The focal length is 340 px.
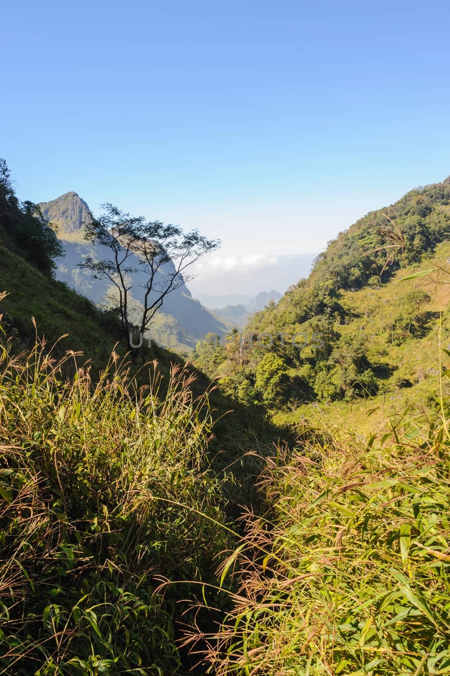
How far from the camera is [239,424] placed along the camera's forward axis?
866 cm

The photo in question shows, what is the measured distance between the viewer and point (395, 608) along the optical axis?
0.82 meters

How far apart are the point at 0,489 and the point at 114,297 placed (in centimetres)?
1445

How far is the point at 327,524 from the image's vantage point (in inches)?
51.3

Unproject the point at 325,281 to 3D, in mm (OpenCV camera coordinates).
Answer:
(17693, -9957, 59438)

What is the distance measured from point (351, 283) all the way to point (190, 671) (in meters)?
63.7

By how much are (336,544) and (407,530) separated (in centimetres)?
34

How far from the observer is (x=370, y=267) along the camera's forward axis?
61.1 meters

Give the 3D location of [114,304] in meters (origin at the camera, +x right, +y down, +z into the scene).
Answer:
(-5.17, -1.55, 15.85)

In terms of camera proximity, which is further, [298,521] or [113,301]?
[113,301]

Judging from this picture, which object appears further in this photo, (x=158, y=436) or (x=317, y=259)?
(x=317, y=259)

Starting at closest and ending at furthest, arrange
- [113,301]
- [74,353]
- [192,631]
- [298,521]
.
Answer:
[298,521], [192,631], [74,353], [113,301]

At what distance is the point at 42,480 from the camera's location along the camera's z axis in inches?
60.3

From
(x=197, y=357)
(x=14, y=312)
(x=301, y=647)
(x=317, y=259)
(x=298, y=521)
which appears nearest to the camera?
(x=301, y=647)

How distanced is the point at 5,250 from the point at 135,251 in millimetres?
5499

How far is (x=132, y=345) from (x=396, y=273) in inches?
2293

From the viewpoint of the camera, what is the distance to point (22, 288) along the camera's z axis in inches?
402

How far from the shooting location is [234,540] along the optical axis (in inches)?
101

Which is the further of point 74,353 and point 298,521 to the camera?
point 74,353

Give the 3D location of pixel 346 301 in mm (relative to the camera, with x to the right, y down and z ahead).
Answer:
(20431, -6158, 57156)

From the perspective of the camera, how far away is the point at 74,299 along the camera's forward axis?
13570 millimetres

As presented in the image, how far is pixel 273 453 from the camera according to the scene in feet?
14.8

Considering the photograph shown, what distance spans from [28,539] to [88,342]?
912 cm
